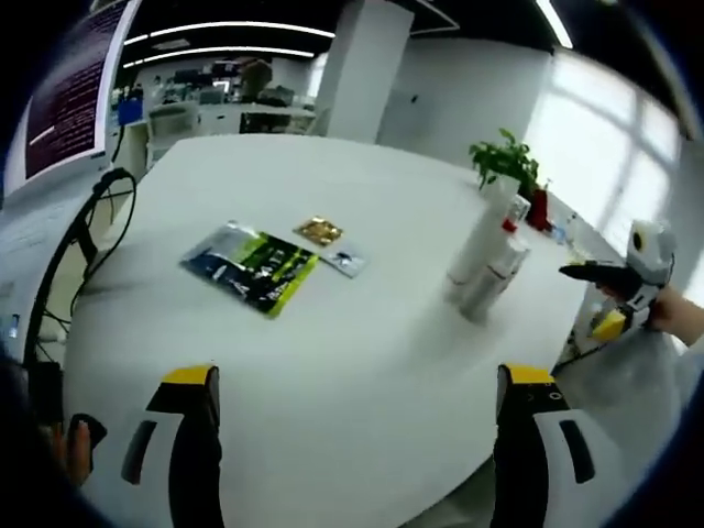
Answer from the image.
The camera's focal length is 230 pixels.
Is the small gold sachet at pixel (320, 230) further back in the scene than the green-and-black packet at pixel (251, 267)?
Yep
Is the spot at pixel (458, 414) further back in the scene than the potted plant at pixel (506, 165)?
Nope
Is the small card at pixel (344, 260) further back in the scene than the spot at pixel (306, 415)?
Yep
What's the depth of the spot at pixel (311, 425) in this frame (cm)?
About 15.5 cm
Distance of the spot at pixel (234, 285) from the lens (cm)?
About 24.0 cm
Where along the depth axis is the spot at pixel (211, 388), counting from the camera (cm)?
About 7.6 cm
